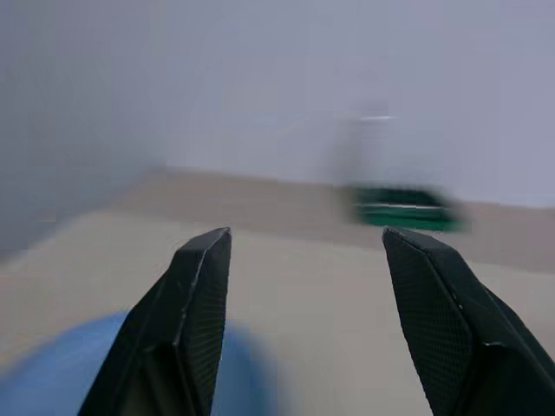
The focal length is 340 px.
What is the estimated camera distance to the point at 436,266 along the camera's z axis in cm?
7.1

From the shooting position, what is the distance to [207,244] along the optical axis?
3.13 inches

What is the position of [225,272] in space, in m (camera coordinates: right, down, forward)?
(-0.014, 0.017, 0.091)

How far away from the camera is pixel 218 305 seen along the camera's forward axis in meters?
0.081

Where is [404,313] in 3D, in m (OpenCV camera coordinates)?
(0.032, 0.026, 0.086)

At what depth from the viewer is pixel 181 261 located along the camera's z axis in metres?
0.073

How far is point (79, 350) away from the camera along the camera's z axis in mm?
250

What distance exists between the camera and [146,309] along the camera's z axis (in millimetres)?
64

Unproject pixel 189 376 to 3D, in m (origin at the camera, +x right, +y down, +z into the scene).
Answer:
(-0.016, 0.030, 0.061)

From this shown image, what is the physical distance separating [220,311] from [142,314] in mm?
22

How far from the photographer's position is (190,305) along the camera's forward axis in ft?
0.206

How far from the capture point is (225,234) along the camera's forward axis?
9.6 cm

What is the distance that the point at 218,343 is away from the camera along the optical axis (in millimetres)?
78
